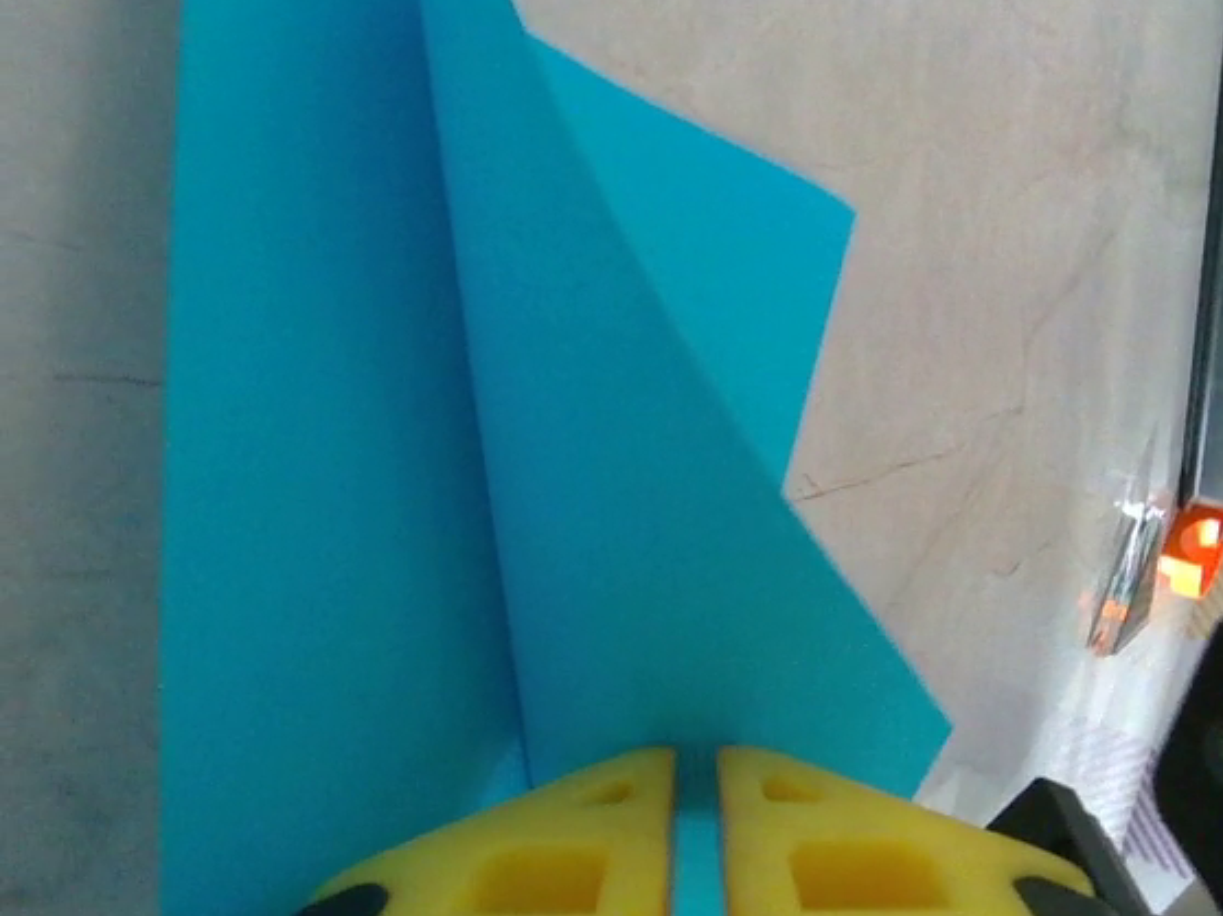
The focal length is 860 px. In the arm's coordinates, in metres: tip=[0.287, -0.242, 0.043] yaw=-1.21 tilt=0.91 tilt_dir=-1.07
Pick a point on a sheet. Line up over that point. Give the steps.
Sheet: pixel (332, 489)
Going straight down, the gripper lands at: (532, 707)
Offset right in the image ≈ -0.024 m
Offset up in the image ≈ 0.038 m
Image right, in the arm's axes = (cos(yaw), sin(yaw)) = (cos(-1.21), sin(-1.21)) = (0.353, -0.936)
Image up, in the arm's axes = (-sin(yaw), cos(yaw)) = (0.936, 0.353)
Move = offset right × image right + offset up × image up = -0.024 × (0.353, -0.936) + 0.038 × (0.936, 0.353) = (0.027, 0.036) m
Target = tip + move = (0.287, -0.242) + (0.027, 0.036) = (0.314, -0.206) m
Distance to move = √(0.027² + 0.036²) = 0.045 m
Lined up before moving (within 0.02 m)? 0.045 ≥ 0.02, so no
